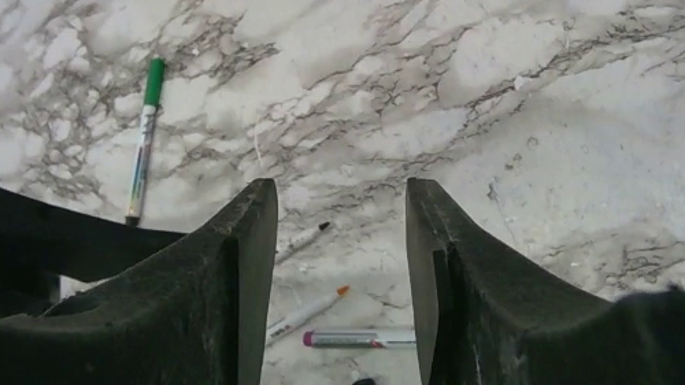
Lining my fingers up with the green cap located at <158, 62> takes a sideways move of 170 mm to the left.
